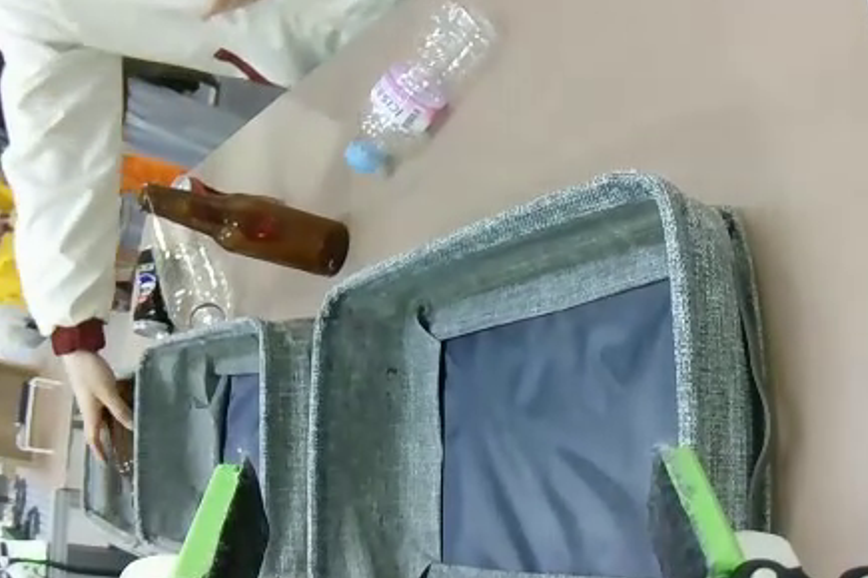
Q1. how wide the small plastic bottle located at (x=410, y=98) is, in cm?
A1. 5.6 cm

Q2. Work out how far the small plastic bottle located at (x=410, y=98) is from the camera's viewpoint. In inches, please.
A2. 22.1 in

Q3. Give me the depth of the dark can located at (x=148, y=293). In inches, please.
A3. 39.7 in

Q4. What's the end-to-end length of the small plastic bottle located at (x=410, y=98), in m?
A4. 0.170 m

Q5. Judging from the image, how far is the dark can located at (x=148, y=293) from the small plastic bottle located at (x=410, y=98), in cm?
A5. 62.2 cm

